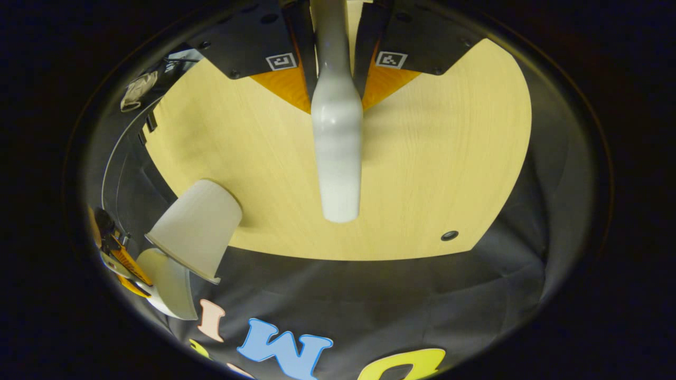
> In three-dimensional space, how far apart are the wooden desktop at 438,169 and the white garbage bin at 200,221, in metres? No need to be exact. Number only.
0.47
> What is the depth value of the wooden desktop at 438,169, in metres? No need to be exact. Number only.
0.23
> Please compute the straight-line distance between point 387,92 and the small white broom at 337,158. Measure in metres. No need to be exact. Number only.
0.07
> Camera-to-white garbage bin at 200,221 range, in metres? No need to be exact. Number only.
0.27
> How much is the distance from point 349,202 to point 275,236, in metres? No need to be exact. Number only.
0.40
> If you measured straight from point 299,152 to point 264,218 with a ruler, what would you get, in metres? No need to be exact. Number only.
0.25
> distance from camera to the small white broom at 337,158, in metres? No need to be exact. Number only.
0.12
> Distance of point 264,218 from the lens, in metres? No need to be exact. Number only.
0.39
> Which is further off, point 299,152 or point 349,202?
point 299,152
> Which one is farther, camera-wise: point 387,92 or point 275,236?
point 275,236
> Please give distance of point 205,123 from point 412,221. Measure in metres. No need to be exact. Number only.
0.47
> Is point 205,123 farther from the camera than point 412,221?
no
